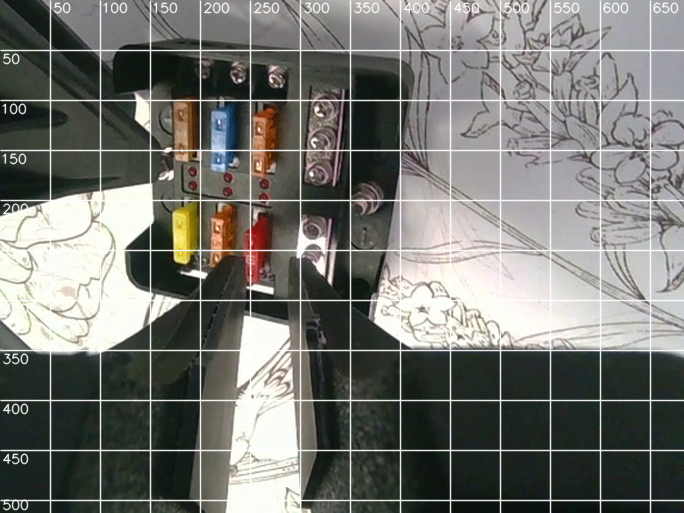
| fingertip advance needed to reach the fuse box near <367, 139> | 3.1 centimeters |
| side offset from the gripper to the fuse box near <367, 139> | 3.3 centimeters to the right |
